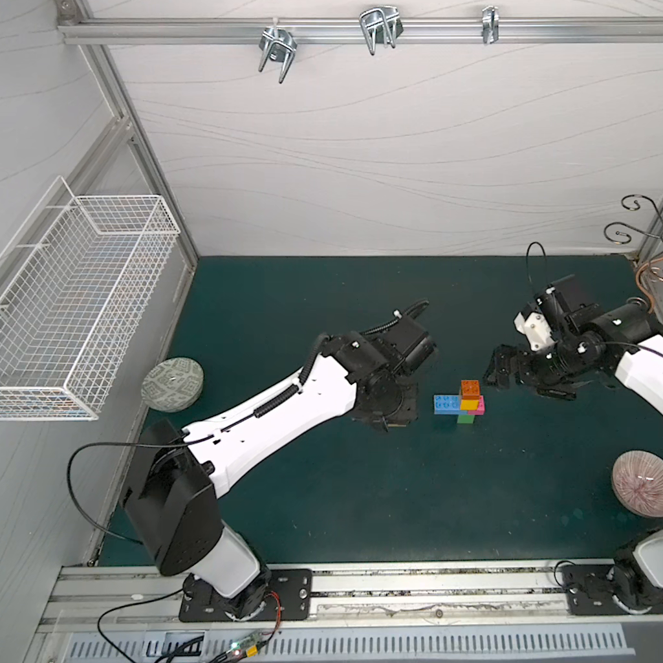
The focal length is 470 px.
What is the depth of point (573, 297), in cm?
62.5
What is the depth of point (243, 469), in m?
0.46
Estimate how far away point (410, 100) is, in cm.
94.5
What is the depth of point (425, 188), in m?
1.14
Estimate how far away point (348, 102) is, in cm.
95.0
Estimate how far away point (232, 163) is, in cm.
105.7
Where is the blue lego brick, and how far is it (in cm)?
(441, 404), 90.7 cm
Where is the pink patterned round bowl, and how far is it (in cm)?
(644, 482), 85.0 cm
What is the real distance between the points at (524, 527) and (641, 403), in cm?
40.3
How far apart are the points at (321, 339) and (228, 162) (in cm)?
66.5
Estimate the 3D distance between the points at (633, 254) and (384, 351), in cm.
91.5
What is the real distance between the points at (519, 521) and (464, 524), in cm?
9.8
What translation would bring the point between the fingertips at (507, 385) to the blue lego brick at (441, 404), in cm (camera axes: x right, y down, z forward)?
-10.2, 5.7, 11.1
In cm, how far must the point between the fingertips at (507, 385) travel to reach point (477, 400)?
9.4
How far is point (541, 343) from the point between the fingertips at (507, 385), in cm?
11.1
